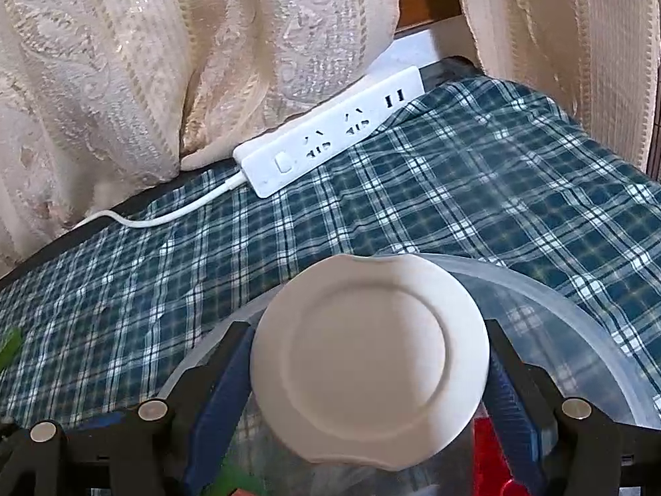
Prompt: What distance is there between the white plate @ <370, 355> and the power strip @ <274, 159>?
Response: Close to 260 millimetres.

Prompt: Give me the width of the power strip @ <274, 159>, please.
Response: Around 46 millimetres across.

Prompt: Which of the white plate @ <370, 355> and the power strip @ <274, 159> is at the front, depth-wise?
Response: I'd say the white plate.

